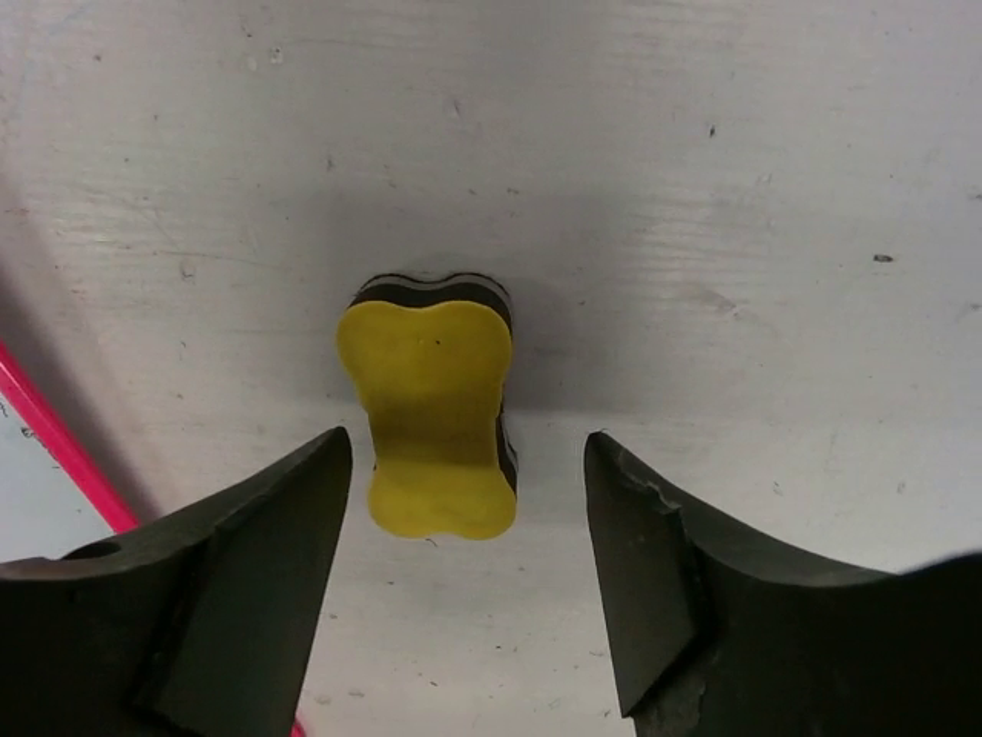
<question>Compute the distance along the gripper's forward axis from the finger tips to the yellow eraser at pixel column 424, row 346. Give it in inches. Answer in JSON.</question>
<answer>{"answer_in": 0.4}</answer>
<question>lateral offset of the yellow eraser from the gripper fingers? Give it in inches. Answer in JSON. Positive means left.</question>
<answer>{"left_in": 0.4}</answer>
